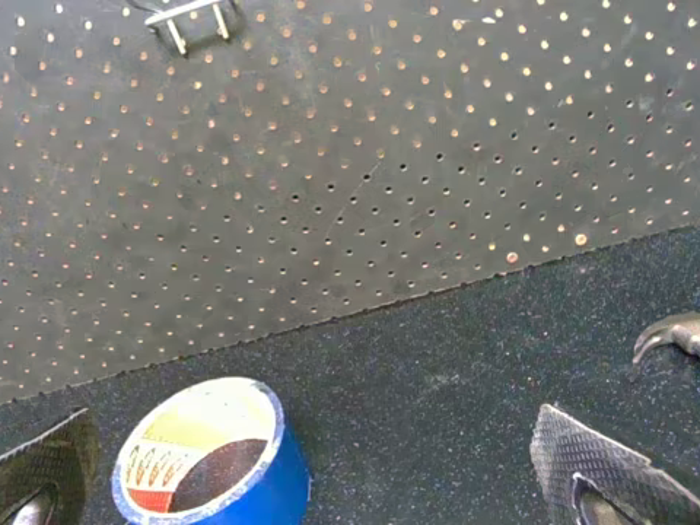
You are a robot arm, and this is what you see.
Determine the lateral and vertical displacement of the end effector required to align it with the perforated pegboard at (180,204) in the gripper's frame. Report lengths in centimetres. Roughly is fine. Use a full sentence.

In the end effector's frame, pointing the fingers straight at the perforated pegboard at (180,204) calls for a shift of 10 centimetres left and 5 centimetres down.

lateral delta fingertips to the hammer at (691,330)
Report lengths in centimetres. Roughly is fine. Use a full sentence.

Lining my fingers up with the hammer at (691,330) takes a sideways move of 20 centimetres right.

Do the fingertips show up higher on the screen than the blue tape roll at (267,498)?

Yes.

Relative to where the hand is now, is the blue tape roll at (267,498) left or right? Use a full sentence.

Measured against the claw, the blue tape roll at (267,498) lies left.

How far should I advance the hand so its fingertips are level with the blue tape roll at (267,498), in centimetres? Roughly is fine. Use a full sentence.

Measured along the approach axis, the fingertips are short of the blue tape roll at (267,498) by 7 centimetres.

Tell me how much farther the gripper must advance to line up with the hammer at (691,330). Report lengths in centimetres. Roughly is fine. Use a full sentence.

Counting only the direction the gripper points, the hammer at (691,330) is ahead of the jaw tips by 14 centimetres.

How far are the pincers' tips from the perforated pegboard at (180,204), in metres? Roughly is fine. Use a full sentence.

The perforated pegboard at (180,204) lies roughly 0.27 metres from the fingertips.

